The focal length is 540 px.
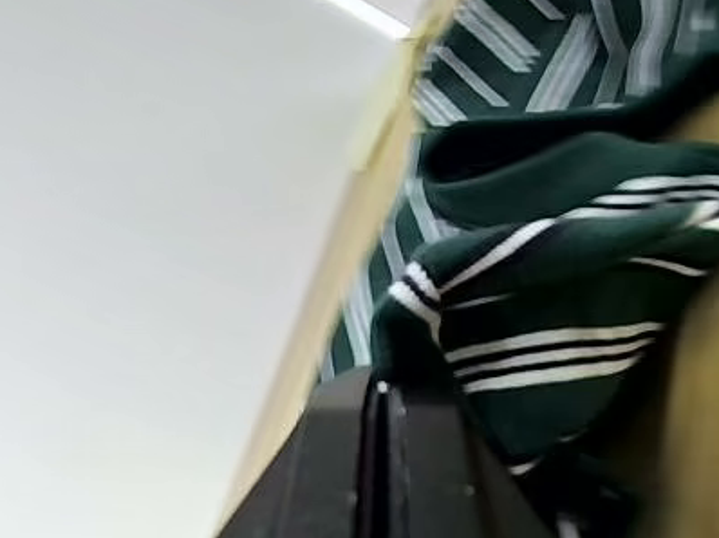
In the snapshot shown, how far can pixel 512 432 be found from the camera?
103 millimetres

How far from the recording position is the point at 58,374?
25.87 inches

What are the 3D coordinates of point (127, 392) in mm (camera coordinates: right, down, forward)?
(-288, 155, 678)

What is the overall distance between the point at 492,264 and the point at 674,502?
6.9 cm

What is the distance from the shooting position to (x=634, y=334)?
4.25 inches

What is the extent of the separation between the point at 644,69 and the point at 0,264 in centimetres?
72.8

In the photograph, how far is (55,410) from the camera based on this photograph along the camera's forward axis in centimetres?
64.3

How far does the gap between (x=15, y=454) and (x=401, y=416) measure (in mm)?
694

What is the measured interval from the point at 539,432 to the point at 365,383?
4.1 cm

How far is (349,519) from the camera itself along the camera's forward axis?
5.8 cm

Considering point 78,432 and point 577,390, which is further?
point 78,432

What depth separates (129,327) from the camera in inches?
27.68

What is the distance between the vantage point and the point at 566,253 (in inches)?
3.87

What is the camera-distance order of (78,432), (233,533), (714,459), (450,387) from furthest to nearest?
(78,432)
(714,459)
(450,387)
(233,533)

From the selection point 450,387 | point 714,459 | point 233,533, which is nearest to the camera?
point 233,533

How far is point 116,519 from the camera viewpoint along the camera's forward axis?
631 mm

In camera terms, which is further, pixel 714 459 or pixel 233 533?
pixel 714 459

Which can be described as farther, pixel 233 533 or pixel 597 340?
pixel 597 340

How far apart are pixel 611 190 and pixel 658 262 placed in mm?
20

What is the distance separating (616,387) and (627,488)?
0.86 inches

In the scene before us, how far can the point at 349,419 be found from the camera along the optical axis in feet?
0.244

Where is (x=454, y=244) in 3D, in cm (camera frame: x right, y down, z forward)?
(1.7, -0.4, 9.8)

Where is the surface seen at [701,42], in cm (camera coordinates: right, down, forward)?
(8.7, -5.8, 14.3)
